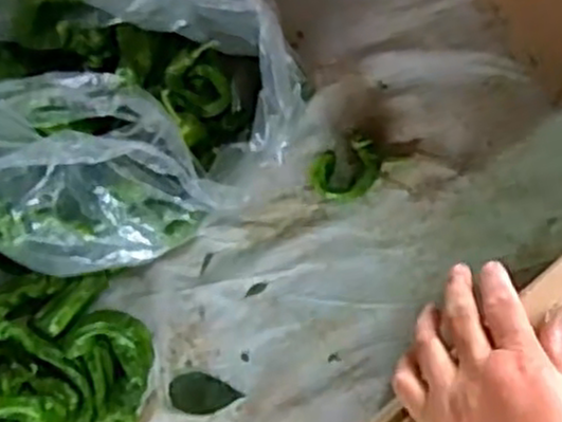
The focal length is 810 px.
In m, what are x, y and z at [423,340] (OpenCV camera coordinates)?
(0.084, 0.076, 0.468)

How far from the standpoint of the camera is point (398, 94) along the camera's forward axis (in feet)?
3.389

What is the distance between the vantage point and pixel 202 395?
1.059 meters

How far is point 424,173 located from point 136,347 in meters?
0.429

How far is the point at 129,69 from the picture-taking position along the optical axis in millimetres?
1013

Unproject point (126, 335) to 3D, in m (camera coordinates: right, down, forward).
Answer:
(-0.191, 0.157, 1.030)

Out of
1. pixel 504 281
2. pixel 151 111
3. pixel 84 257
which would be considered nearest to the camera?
pixel 504 281

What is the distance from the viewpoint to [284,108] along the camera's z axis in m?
0.964

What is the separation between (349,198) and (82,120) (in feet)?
1.106

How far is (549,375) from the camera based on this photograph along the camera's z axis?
42.0 centimetres

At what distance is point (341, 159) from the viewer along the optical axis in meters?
1.046

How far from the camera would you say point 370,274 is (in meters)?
1.031

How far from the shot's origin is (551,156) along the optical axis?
101.3 cm

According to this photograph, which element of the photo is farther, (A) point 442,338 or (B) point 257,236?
(B) point 257,236

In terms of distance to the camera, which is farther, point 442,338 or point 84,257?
point 84,257

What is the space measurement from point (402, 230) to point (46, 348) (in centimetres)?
47.6

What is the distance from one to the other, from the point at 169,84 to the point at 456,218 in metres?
0.392

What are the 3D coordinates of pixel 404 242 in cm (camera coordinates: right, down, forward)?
(16.0, 4.1, 103.3)

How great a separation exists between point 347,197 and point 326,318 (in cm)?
16.0

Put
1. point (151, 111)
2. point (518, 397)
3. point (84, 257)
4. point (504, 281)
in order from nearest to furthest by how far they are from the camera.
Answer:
point (518, 397) → point (504, 281) → point (151, 111) → point (84, 257)

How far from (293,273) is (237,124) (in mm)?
206

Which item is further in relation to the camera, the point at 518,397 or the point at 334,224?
the point at 334,224

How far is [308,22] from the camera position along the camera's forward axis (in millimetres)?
1108
